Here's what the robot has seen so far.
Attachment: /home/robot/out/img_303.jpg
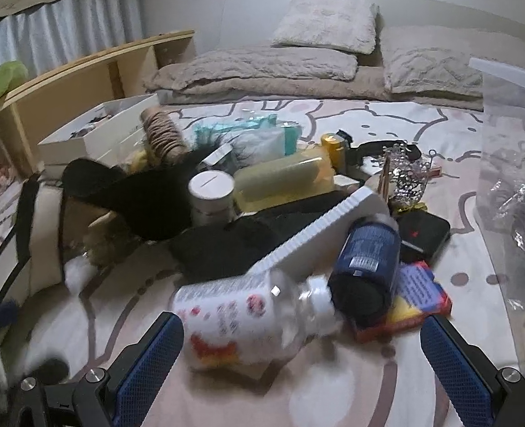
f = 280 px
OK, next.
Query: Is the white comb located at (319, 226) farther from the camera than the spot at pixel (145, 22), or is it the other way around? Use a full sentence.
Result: In this photo, of the white comb located at (319, 226) and the spot at pixel (145, 22), the more distant one is the spot at pixel (145, 22).
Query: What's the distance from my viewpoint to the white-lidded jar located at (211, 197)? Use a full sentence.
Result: The white-lidded jar located at (211, 197) sits 29.1 cm from the camera.
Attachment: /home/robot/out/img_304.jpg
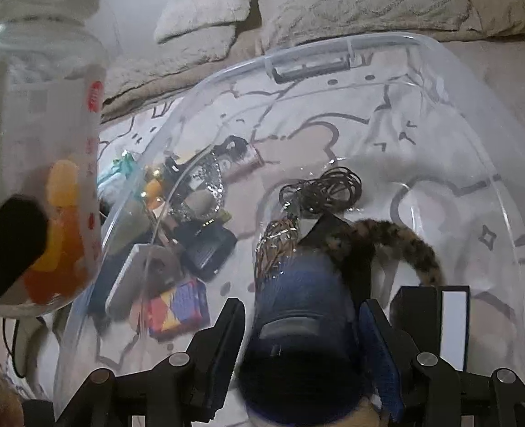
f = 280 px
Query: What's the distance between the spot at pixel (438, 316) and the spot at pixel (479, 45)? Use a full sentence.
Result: The direct distance between the spot at pixel (438, 316) and the spot at pixel (479, 45) works out to 80.6 cm.
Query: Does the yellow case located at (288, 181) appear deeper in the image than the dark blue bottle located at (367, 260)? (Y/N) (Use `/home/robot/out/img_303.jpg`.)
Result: Y
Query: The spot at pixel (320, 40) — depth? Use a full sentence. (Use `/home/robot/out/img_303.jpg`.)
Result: Looking through the camera, the spot at pixel (320, 40) is about 87.4 cm away.
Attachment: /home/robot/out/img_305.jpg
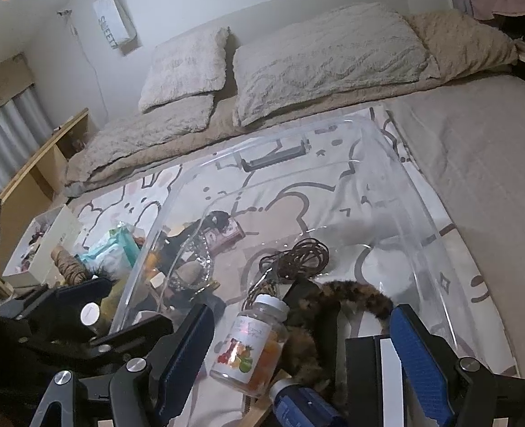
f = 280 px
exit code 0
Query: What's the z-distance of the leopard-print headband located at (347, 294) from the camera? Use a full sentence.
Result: In camera coordinates, the leopard-print headband located at (347, 294) has a depth of 33.7 cm.
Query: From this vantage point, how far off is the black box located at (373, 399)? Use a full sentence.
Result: The black box located at (373, 399) sits 17.0 cm from the camera.
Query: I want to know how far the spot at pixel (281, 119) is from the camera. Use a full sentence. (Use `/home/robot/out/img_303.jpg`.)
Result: Seen from the camera, the spot at pixel (281, 119) lies at a depth of 67.7 cm.
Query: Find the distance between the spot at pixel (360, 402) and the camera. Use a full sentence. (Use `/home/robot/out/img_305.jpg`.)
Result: The picture puts the spot at pixel (360, 402) at a depth of 17.3 cm.
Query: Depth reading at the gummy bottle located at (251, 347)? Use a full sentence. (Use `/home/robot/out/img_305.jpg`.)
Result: From the look of it, the gummy bottle located at (251, 347) is 27.2 cm from the camera.
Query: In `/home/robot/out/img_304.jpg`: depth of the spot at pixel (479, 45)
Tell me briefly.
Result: The spot at pixel (479, 45) sits 49.9 cm from the camera.
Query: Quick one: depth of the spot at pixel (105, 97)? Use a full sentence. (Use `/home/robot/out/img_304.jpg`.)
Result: From the lens, the spot at pixel (105, 97) is about 93.9 cm away.
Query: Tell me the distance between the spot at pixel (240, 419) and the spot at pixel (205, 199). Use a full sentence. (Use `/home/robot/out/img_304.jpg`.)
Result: The actual distance between the spot at pixel (240, 419) and the spot at pixel (205, 199) is close to 33.7 cm.
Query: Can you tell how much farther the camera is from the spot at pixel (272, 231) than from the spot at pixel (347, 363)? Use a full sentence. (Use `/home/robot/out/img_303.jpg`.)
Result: The additional distance from the camera to the spot at pixel (272, 231), beyond the spot at pixel (347, 363), is 8.4 cm.
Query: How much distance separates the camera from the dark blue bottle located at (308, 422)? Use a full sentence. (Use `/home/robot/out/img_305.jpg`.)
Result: The distance between the camera and the dark blue bottle located at (308, 422) comes out to 19.2 cm.
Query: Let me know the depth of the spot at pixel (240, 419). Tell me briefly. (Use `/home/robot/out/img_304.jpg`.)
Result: The spot at pixel (240, 419) sits 24.2 cm from the camera.
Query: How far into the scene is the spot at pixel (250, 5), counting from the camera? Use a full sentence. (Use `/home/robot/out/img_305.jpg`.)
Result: The spot at pixel (250, 5) has a depth from the camera of 97.9 cm.
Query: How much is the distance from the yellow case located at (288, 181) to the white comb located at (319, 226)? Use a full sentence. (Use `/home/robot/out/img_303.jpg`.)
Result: The real-world distance between the yellow case located at (288, 181) and the white comb located at (319, 226) is approximately 10.0 cm.
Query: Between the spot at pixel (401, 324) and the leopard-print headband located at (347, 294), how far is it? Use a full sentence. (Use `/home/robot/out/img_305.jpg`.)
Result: Between the leopard-print headband located at (347, 294) and the spot at pixel (401, 324), the distance is 25.3 cm.
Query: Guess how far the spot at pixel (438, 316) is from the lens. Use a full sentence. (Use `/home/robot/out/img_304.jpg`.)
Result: In camera coordinates, the spot at pixel (438, 316) has a depth of 13.9 cm.
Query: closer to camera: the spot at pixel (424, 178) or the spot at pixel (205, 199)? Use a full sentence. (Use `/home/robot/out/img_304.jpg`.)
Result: Comparing the spot at pixel (424, 178) and the spot at pixel (205, 199), the smaller distance from the camera belongs to the spot at pixel (424, 178).
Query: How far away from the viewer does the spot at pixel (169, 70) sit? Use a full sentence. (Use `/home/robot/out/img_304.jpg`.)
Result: The distance from the camera to the spot at pixel (169, 70) is 87.0 cm.
